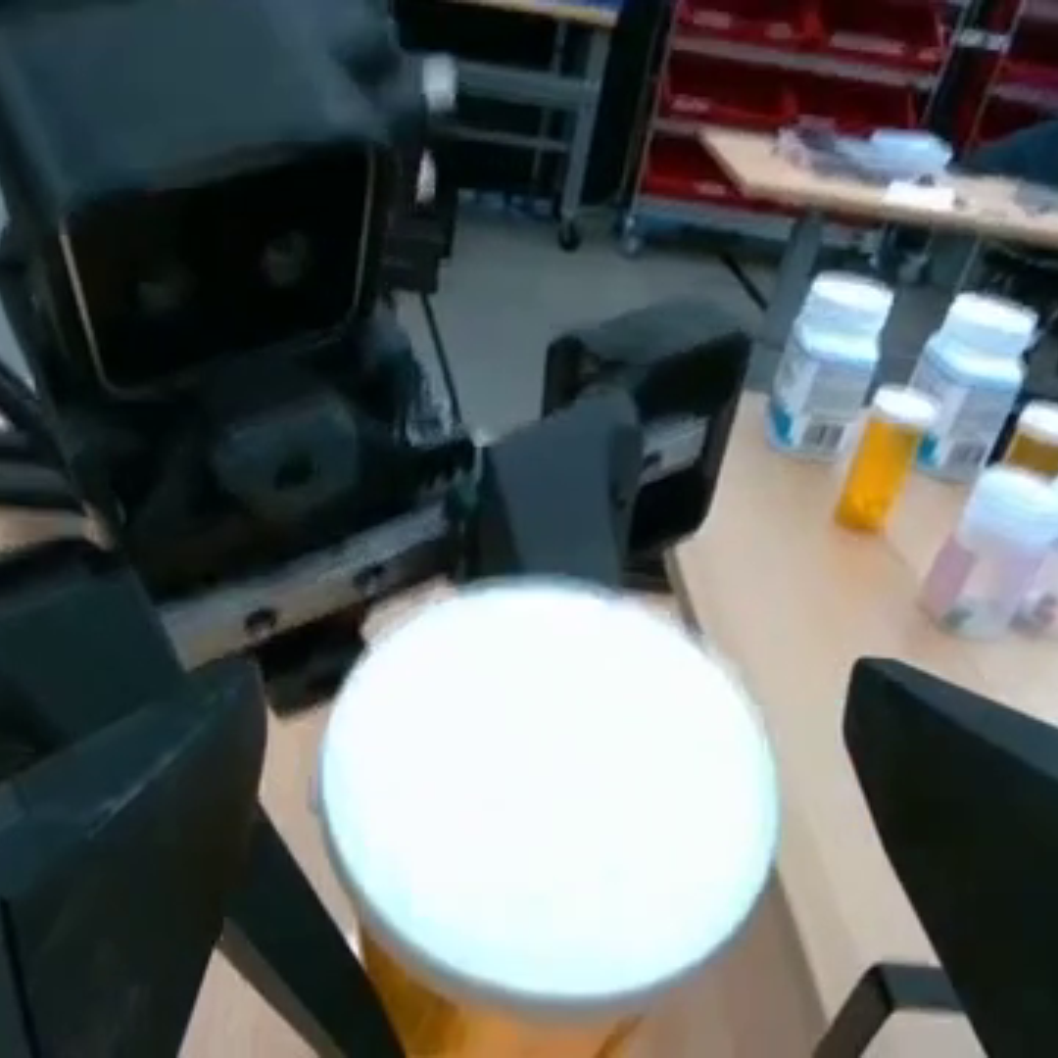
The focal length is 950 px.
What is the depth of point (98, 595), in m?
0.127
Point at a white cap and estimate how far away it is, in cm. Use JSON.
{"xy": [553, 777], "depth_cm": 9.5}
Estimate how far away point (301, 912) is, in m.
0.117
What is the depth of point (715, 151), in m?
2.591
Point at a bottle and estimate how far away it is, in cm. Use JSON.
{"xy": [991, 559], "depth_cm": 36.7}
